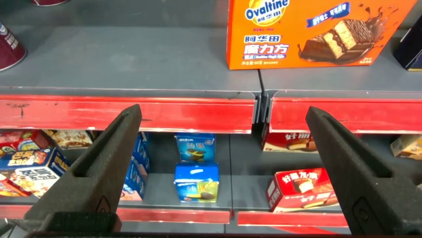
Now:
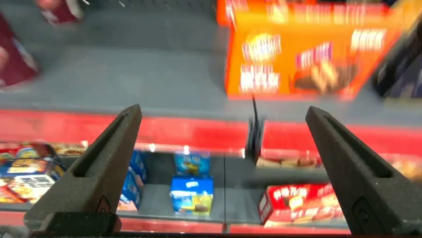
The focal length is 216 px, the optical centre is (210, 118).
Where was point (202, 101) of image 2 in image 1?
[203, 79]
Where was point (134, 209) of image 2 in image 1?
[138, 199]
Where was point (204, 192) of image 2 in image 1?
[209, 179]
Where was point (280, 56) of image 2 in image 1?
[289, 22]
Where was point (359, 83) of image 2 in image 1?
[378, 50]
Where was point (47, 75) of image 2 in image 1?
[33, 58]
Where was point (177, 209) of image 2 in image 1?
[183, 198]
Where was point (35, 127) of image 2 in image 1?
[22, 113]
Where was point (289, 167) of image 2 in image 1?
[297, 151]
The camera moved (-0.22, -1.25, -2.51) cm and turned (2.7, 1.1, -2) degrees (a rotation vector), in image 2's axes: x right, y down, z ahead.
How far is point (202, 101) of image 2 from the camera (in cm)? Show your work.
Match in image 1: (203, 79)
Lens distortion: small
With the camera's turn undone = (203, 79) rotated by (-2.7, -1.1, 2) degrees = (200, 89)
Disparity in y = 89 - 101 = -12 px
Pixels from centre = 89 - 118 = -29 px
Depth = (focal length * move down - pixels from centre * move ahead) / disparity = (216 * (-1.25) - (-29) * (-2.51)) / (-12) = (-270 - 72.79) / (-12) = -342.79 / (-12) = 28.6 cm
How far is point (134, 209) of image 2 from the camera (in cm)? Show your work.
Match in image 1: (138, 199)
Lens distortion: small
With the camera's turn undone = (138, 199) rotated by (-2.7, -1.1, 2) degrees = (129, 209)
Disparity in x = 129 - 134 = -5 px, too small to triangulate
Depth ~ 56.0 cm
